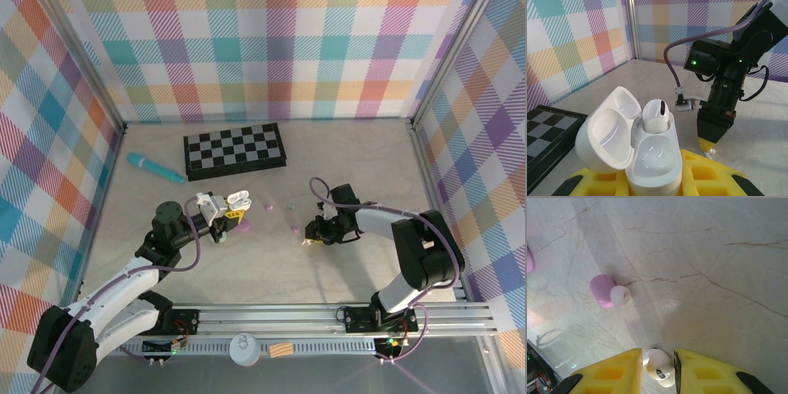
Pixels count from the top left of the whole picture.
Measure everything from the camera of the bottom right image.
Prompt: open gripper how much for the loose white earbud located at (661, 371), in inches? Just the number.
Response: 0.6

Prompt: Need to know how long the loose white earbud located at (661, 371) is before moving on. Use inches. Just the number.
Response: 1.0

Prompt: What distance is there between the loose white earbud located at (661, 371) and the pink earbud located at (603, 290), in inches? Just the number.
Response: 2.3

